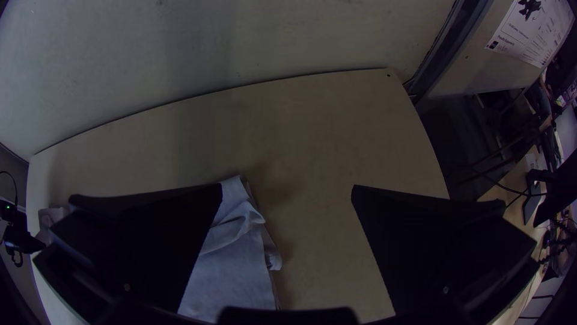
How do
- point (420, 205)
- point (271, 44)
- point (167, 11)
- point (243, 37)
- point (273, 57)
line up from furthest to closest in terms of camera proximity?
point (273, 57)
point (271, 44)
point (243, 37)
point (167, 11)
point (420, 205)

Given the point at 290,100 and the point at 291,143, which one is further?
the point at 290,100

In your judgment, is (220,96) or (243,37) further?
(220,96)

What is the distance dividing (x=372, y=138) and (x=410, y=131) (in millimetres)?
79

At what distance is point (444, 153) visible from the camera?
3.932ft

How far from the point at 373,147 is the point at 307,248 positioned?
0.177 metres

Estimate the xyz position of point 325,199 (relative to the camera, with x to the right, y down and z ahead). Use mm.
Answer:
(51, 84, 268)

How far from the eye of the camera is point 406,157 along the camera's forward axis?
0.292 m

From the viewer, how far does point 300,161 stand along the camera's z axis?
291 millimetres

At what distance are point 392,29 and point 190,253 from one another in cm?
40.1

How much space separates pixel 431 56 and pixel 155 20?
0.534 meters

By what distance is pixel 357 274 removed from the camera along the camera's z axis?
223mm

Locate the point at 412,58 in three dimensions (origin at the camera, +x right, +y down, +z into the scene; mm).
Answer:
(274, -174, 371)

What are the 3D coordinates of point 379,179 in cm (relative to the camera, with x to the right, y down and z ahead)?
(13.5, 6.2, 27.8)

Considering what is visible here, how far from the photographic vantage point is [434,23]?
28.1 centimetres

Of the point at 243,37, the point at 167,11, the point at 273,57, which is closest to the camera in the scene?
the point at 167,11

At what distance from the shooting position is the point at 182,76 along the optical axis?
0.311 m

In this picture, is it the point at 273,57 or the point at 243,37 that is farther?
the point at 273,57

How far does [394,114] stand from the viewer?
325mm

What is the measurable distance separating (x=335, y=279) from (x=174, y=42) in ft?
1.317

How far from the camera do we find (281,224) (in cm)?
25.4

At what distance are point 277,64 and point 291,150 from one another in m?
0.149

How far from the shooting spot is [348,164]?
289 millimetres
